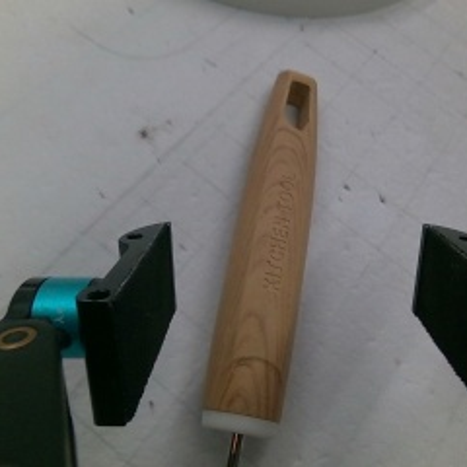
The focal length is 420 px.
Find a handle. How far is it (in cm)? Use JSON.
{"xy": [248, 374], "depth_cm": 10.7}
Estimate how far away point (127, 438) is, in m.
0.12
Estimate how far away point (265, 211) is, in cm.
12.7
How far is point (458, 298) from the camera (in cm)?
8.5
